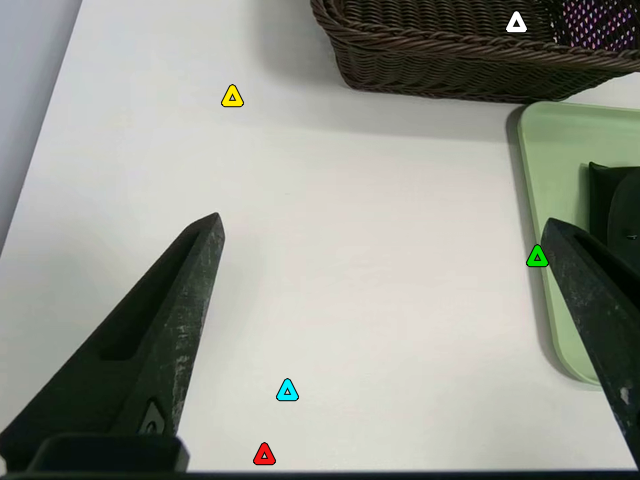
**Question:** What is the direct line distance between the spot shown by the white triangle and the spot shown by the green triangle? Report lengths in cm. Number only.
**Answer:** 26.8

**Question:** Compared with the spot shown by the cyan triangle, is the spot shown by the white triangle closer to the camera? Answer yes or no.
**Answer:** No.

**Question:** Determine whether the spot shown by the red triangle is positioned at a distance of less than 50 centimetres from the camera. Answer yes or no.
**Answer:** Yes.

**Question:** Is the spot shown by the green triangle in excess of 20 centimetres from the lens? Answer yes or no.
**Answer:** Yes.

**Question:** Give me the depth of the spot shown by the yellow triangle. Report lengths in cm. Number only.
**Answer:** 40.2

